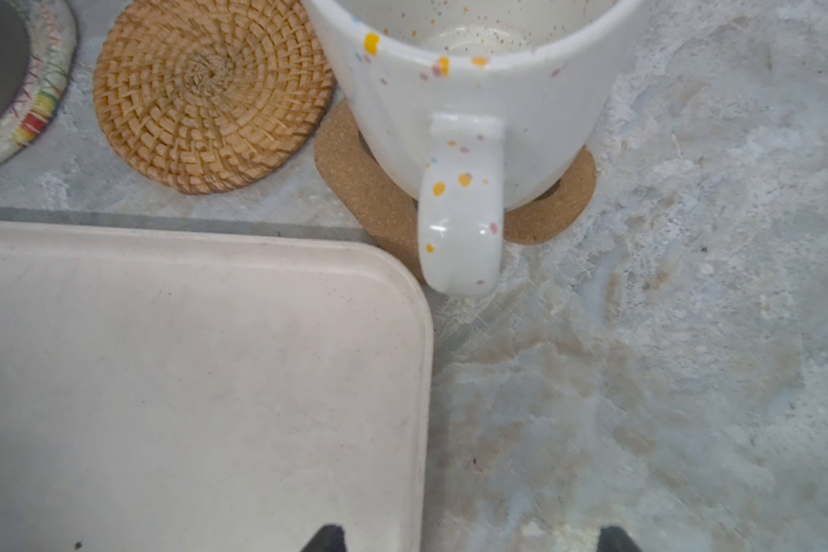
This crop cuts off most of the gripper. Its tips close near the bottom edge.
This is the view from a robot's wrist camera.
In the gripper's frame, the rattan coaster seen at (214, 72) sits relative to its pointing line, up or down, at 0.09 meters up.
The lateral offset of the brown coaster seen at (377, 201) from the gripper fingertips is 0.04 meters to the left.
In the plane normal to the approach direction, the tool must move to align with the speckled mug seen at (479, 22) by 0.01 meters to the right and 0.10 meters up.
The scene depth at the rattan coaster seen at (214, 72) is 0.19 meters.
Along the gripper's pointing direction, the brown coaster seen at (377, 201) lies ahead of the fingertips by 0.12 meters.
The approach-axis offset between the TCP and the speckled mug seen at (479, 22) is 0.15 meters.
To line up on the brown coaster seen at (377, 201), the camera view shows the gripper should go up.
